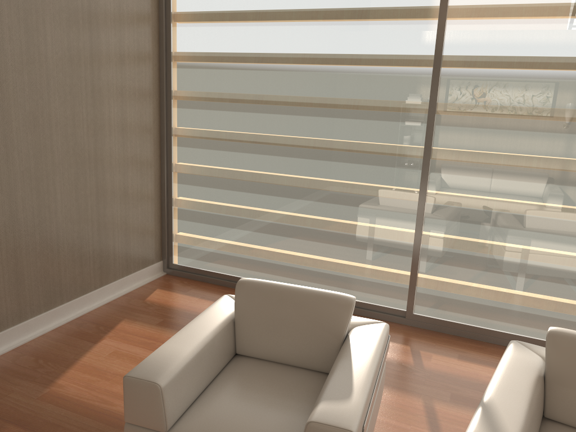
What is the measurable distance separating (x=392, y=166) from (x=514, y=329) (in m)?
1.40

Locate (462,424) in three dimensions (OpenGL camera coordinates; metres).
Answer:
(0.91, -1.08, -2.58)

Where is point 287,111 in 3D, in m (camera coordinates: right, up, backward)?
(-0.01, 0.80, -3.78)

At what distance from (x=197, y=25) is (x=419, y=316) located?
2.81 meters

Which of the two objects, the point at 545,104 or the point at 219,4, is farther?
the point at 219,4

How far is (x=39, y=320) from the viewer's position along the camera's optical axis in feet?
10.9

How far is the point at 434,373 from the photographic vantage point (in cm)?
307

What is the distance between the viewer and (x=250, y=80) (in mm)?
3853

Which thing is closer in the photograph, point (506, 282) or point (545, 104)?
point (545, 104)

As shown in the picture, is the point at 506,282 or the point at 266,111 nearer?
the point at 506,282

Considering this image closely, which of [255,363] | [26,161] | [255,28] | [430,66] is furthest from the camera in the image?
[255,28]

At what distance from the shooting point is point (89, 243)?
12.0ft

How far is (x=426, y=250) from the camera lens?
3.55 metres

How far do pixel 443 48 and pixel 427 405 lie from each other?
7.24 feet

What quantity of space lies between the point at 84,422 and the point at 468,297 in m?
2.53

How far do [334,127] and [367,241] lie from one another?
88cm

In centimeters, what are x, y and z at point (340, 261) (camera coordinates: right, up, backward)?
(40, -35, -385)

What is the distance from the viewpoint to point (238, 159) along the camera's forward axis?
4.02 meters

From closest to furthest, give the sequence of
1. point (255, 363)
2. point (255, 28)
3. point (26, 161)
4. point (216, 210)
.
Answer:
point (255, 363) → point (26, 161) → point (255, 28) → point (216, 210)

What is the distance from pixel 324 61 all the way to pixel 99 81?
1608mm

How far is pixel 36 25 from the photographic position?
3.02 meters

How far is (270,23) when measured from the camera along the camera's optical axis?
370cm

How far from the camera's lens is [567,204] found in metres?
3.14
